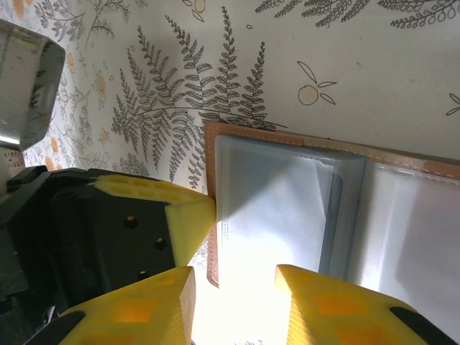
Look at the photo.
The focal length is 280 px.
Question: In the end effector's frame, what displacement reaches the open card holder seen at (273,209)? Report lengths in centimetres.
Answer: right 1.8, up 0.3, forward 3.7

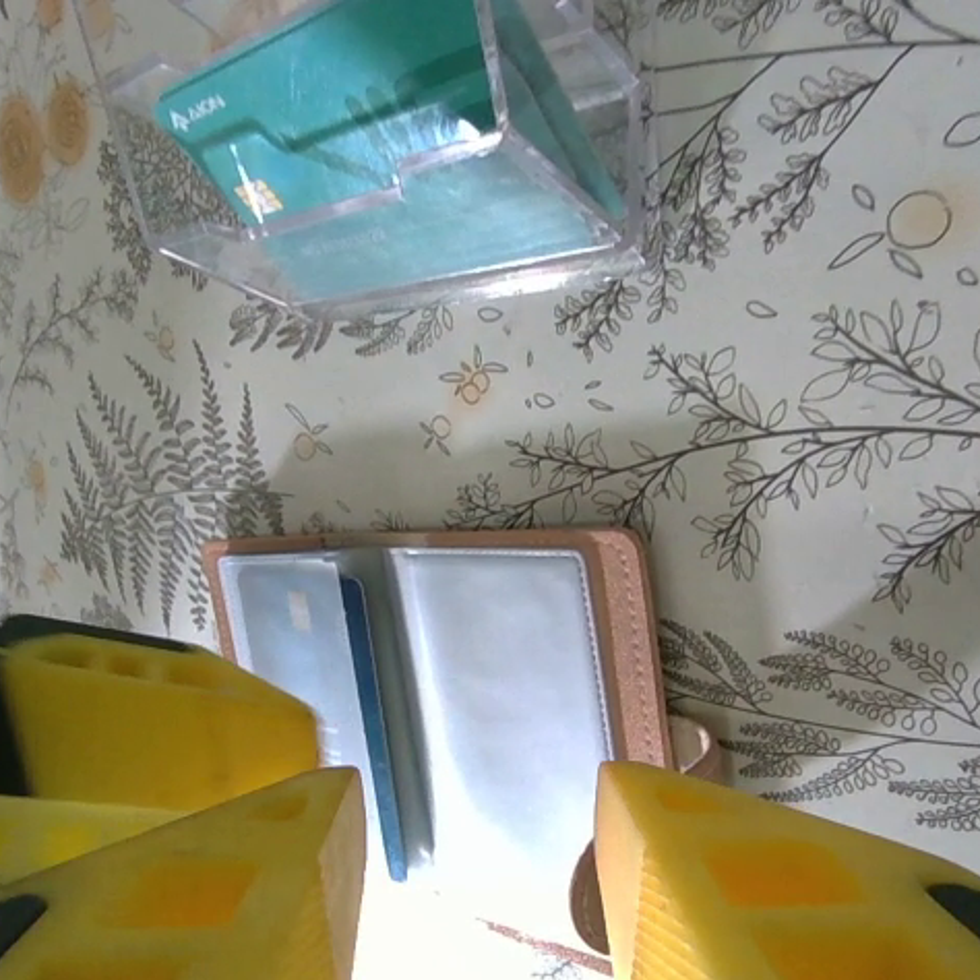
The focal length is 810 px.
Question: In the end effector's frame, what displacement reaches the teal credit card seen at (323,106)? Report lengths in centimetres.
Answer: left 2.8, up 7.4, forward 9.8

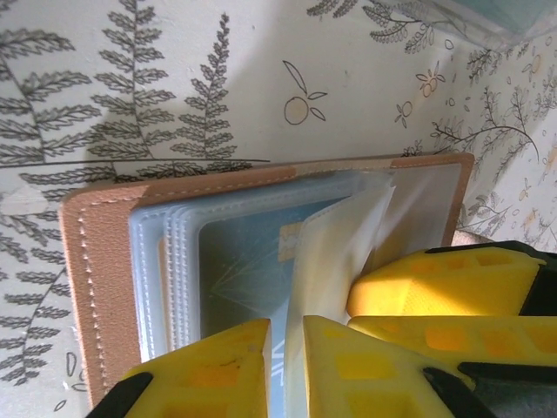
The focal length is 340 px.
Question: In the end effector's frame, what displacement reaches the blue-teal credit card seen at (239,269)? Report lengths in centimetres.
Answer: left 1.3, up 1.8, forward 0.5

